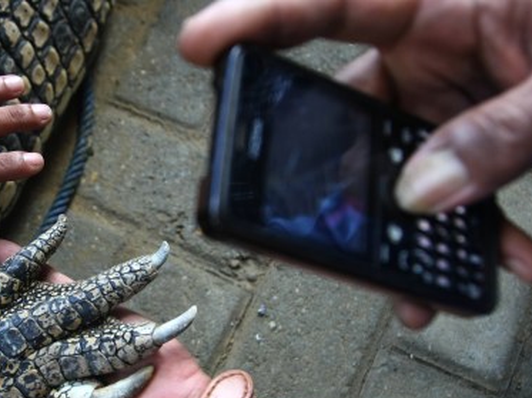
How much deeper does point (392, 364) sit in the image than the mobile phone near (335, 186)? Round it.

about 9 inches

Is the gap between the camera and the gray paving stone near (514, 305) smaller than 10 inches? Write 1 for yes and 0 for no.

0

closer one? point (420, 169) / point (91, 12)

point (420, 169)

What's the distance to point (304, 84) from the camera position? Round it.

about 18 inches

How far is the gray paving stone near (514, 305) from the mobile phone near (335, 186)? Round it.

about 11 inches

